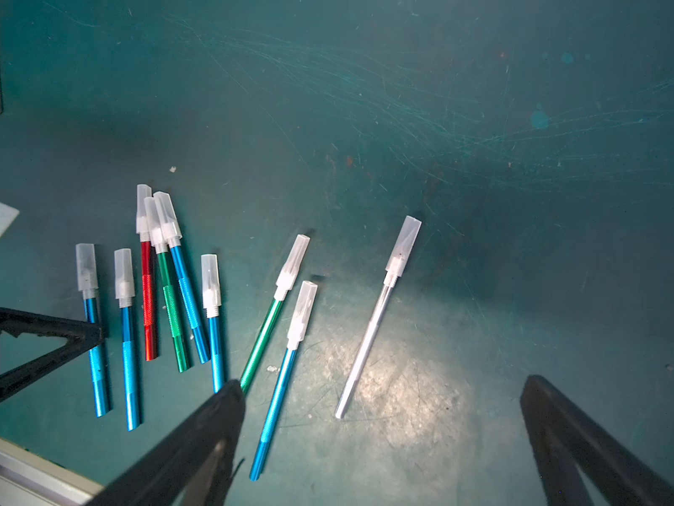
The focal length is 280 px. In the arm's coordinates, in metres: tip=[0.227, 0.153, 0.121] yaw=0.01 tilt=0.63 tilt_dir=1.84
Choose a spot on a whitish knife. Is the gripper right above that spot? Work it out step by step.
Whitish knife: pixel (369, 337)
Spot straight below the gripper: (407, 336)
Gap right in the picture ≈ -0.028 m
Gap up in the picture ≈ -0.002 m
Picture right, in the arm's axes = (cos(yaw), sin(yaw)) = (cos(0.01), sin(0.01)) = (1.000, 0.010)
Picture up, in the arm's axes = (-sin(yaw), cos(yaw)) = (-0.010, 1.000)
Move = gap right · picture right + gap up · picture up = -0.028 · (1.000, 0.010) + (-0.002) · (-0.010, 1.000) = (-0.028, -0.002) m
Target = tip + move = (0.227, 0.153) + (-0.028, -0.002) = (0.199, 0.151) m
Length of the move = √((-0.028)² + (-0.002)²) = 0.028 m
Lined up (within 0.02 m)? 0.028 ≥ 0.02, so no
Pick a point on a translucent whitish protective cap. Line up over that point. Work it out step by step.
Translucent whitish protective cap: pixel (125, 274)
Spot straight below the gripper: (407, 336)
Gap right in the picture ≈ -0.247 m
Gap up in the picture ≈ 0.040 m
Picture right, in the arm's axes = (cos(yaw), sin(yaw)) = (cos(0.01), sin(0.01)) = (1.000, 0.010)
Picture up, in the arm's axes = (-sin(yaw), cos(yaw)) = (-0.010, 1.000)
Move = gap right · picture right + gap up · picture up = -0.247 · (1.000, 0.010) + 0.040 · (-0.010, 1.000) = (-0.247, 0.038) m
Target = tip + move = (0.227, 0.153) + (-0.247, 0.038) = (-0.020, 0.191) m
Length of the move = √((-0.247)² + 0.038²) = 0.250 m
Lined up before the move (within 0.02 m)? 0.250 ≥ 0.02, so no
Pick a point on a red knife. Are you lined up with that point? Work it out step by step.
Red knife: pixel (148, 308)
Spot straight below the gripper: (407, 336)
Gap right in the picture ≈ -0.221 m
Gap up in the picture ≈ 0.014 m
Picture right, in the arm's axes = (cos(yaw), sin(yaw)) = (cos(0.01), sin(0.01)) = (1.000, 0.010)
Picture up, in the arm's axes = (-sin(yaw), cos(yaw)) = (-0.010, 1.000)
Move = gap right · picture right + gap up · picture up = -0.221 · (1.000, 0.010) + 0.014 · (-0.010, 1.000) = (-0.221, 0.012) m
Target = tip + move = (0.227, 0.153) + (-0.221, 0.012) = (0.006, 0.165) m
Length of the move = √((-0.221)² + 0.012²) = 0.221 m
Lined up (within 0.02 m)? 0.221 ≥ 0.02, so no
